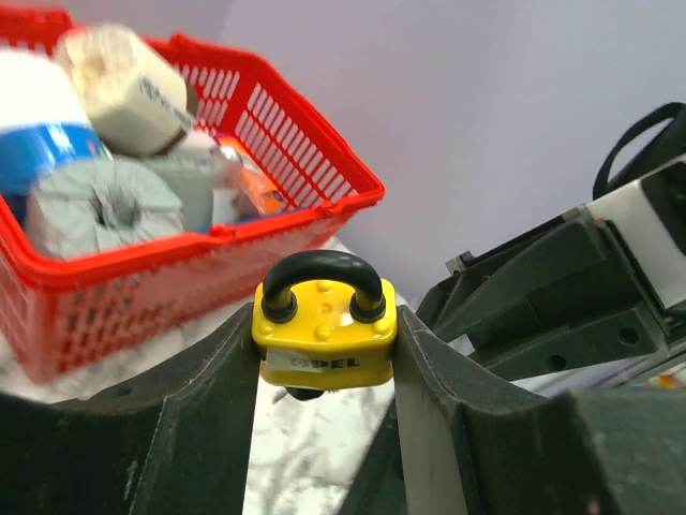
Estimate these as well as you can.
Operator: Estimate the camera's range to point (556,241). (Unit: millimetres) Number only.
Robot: 186
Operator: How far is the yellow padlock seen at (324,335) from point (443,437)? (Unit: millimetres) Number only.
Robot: 57
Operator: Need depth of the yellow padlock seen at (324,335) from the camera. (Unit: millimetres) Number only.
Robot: 120
